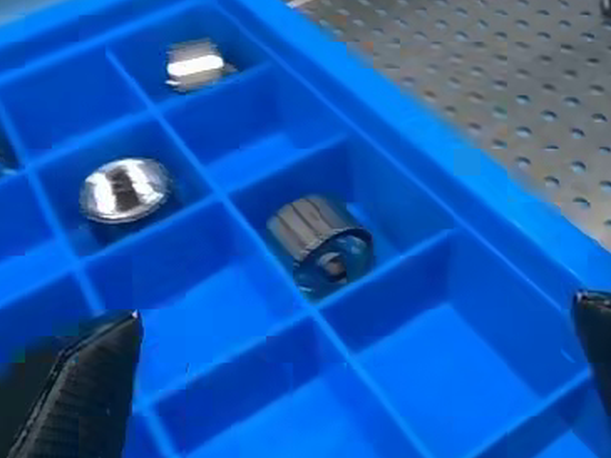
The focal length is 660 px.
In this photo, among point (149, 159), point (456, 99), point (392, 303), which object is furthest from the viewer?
point (456, 99)

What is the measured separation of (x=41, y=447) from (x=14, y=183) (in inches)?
7.10

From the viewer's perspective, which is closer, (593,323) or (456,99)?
(593,323)

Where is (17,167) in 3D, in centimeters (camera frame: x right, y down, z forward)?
(-11.2, -2.4, 25.3)

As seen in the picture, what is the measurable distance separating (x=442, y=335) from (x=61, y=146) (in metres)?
0.177

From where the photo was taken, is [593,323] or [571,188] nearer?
[593,323]

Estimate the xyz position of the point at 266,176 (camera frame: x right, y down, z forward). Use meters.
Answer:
(-0.013, -0.017, 0.217)

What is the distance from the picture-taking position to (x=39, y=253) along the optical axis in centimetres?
24.4

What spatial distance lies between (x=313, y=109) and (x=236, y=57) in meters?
0.058

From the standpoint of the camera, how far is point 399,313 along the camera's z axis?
206 mm

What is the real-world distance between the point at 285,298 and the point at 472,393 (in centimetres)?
6.2

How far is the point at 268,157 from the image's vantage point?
272 millimetres

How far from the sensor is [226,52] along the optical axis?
0.287m

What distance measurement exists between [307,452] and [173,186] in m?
0.105

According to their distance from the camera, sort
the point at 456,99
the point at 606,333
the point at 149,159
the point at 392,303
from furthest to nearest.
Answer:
the point at 456,99 > the point at 149,159 > the point at 392,303 > the point at 606,333

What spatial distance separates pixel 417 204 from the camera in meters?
0.207

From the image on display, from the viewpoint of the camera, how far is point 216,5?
280mm

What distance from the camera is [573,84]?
0.307 meters

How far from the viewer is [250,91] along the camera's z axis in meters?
0.261

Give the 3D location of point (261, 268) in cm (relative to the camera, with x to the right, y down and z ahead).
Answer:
(-1.4, 1.2, 20.6)

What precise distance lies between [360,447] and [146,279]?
8.7 cm

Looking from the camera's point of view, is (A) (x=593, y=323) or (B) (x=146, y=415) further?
(B) (x=146, y=415)

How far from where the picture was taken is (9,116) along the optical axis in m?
0.260
